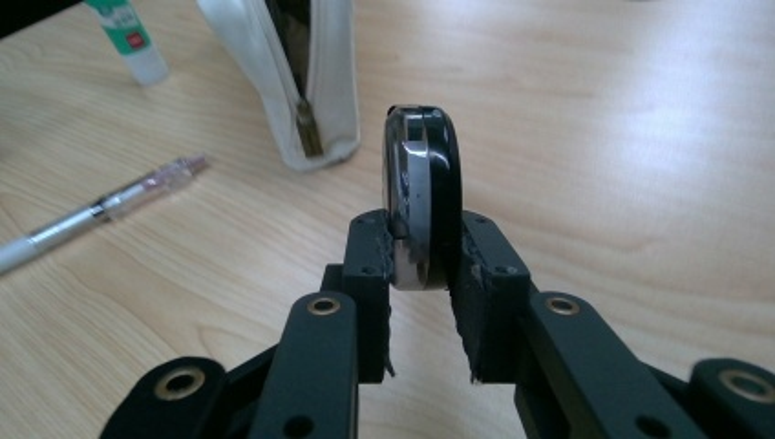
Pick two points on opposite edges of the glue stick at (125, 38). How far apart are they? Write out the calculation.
True size ≈ 2.3 cm
Opposite edges: (115, 45), (143, 27)
Size in pixels = √((143 − 115)² + (45 − 27)²) = 33 px
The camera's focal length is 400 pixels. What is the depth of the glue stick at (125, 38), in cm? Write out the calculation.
Depth = focal length × true size ÷ size in pixels = 400 × 2.3 ÷ 33 = 27.9 cm
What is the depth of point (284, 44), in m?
0.171
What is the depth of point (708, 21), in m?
0.272
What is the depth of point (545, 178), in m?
0.198
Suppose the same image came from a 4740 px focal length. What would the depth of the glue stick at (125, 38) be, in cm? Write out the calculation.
Depth = focal length × true size ÷ size in pixels = 4740 × 2.3 ÷ 33 = 330.4 cm
